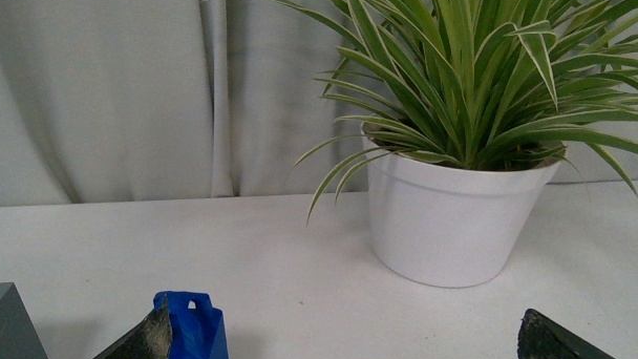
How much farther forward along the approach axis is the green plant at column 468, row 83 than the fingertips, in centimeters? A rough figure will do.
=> 27 cm.
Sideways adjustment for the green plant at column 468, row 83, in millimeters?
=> Right: 124 mm.
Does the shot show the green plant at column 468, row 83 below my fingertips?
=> No.
